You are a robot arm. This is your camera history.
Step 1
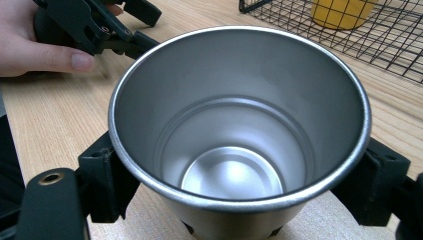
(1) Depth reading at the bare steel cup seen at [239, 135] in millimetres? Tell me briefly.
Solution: Depth: 116 millimeters.
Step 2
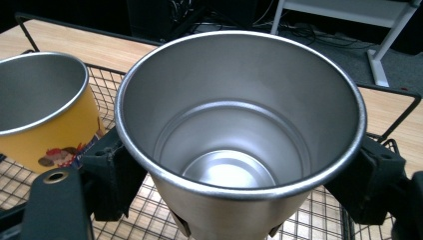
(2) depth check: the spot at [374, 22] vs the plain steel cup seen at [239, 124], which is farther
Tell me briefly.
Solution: The spot at [374, 22] is further away.
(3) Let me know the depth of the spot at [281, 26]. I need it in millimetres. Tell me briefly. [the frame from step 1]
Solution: Maybe 256 millimeters.
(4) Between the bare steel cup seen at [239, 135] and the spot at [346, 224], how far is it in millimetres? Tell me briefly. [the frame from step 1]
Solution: Estimated: 75 millimeters.
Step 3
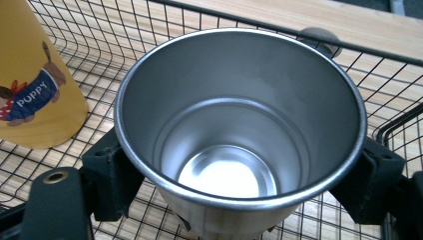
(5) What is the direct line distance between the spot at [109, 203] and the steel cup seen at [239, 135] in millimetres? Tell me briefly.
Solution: roughly 72 millimeters
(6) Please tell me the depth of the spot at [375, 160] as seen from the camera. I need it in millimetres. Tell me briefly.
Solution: It's roughly 64 millimeters from the lens.
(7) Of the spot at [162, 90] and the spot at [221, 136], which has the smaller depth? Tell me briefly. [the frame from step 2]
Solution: The spot at [162, 90], by the look of it.
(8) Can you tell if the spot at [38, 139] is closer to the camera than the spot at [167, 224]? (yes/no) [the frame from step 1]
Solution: no
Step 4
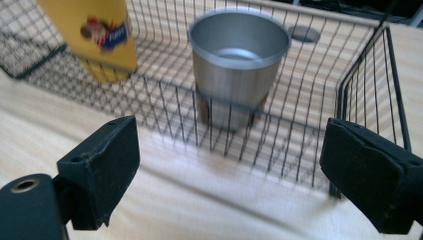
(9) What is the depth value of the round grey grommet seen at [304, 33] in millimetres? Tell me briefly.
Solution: 322 millimeters, roughly.
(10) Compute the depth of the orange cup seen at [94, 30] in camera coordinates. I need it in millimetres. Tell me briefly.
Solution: About 197 millimeters from the camera.
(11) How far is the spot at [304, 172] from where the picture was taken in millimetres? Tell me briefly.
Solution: The depth is 190 millimeters.
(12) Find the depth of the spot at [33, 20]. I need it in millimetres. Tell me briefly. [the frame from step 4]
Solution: 345 millimeters, roughly.
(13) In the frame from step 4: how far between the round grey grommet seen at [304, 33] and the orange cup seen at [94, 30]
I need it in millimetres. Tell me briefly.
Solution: approx 280 millimeters
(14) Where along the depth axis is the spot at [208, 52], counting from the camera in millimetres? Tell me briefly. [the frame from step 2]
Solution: Its depth is about 91 millimeters.
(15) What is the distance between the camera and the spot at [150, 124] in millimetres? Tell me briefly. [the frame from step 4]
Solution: Depth: 220 millimeters.
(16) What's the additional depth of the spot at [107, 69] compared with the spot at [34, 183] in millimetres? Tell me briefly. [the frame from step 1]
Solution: Approximately 168 millimeters.
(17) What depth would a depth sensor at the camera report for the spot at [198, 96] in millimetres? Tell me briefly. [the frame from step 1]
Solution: The camera is 100 millimeters from the spot at [198, 96].
